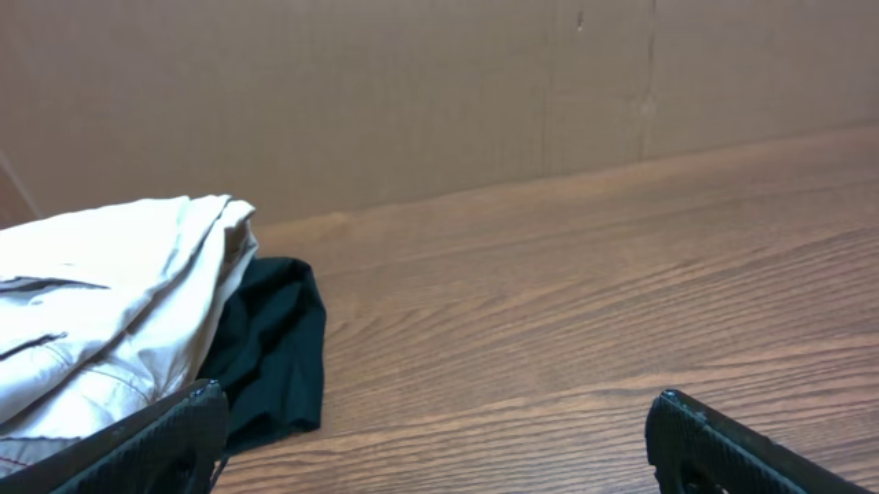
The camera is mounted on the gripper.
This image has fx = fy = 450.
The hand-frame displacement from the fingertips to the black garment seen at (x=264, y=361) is 132 mm left, 151 mm down and 191 mm forward.
